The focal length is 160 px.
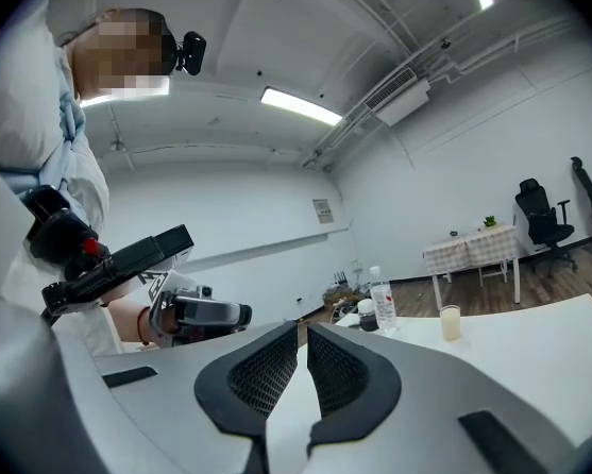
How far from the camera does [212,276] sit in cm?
210.3

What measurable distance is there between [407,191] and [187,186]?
3626mm

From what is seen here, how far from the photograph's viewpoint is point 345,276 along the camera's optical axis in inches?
129.13

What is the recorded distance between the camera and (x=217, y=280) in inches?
83.64

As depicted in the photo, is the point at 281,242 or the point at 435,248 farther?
the point at 281,242

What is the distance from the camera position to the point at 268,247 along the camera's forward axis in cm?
264.6

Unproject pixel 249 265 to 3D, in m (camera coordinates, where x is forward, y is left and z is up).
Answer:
(2.416, 0.727, -0.434)

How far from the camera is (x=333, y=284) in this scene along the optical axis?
10.162ft

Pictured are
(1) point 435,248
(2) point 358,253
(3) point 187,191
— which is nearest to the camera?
(1) point 435,248

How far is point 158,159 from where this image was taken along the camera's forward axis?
1924 mm

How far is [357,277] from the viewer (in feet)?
11.232

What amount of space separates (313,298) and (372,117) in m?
3.675

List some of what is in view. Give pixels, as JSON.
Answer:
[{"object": "cup", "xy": [447, 323]}]

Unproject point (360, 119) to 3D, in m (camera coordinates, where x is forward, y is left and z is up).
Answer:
(2.378, -1.129, 2.090)

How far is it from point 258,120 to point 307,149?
118.0 centimetres

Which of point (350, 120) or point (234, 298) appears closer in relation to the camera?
point (234, 298)

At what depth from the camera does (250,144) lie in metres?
2.373

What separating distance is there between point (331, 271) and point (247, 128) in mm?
3001
